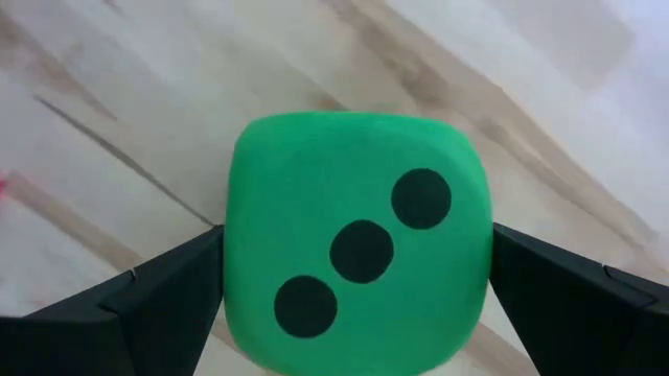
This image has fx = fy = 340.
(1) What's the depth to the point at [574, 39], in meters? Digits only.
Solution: 0.181
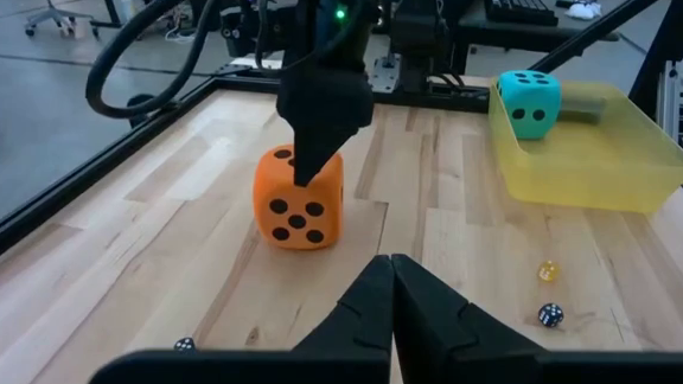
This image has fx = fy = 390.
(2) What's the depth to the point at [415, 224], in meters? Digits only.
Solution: 0.416
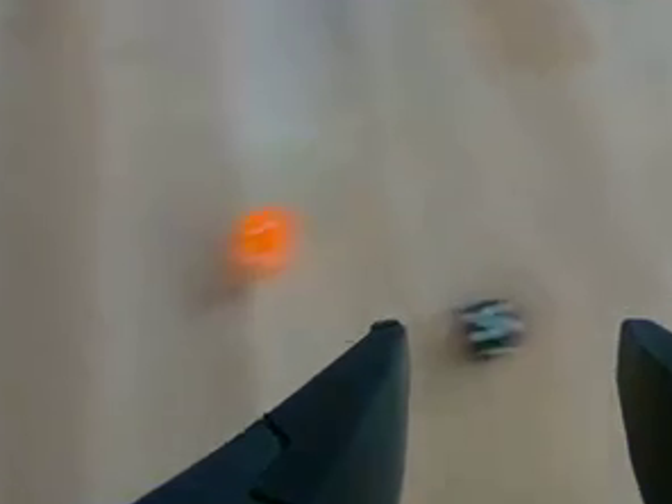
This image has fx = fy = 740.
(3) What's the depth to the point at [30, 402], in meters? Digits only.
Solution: 0.215
